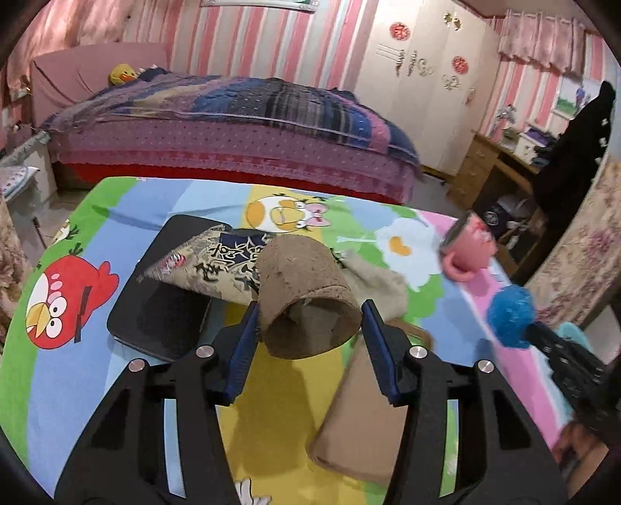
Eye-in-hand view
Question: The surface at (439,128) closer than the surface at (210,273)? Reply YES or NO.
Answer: NO.

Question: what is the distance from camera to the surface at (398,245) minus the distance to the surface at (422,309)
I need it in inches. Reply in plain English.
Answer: 2.9 inches more distance.

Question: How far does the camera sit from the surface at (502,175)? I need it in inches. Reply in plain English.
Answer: Approximately 57.0 inches.

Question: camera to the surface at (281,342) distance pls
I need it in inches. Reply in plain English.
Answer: About 4.8 inches from the camera.

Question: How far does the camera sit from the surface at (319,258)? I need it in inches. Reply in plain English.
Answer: Depth: 5.0 inches.

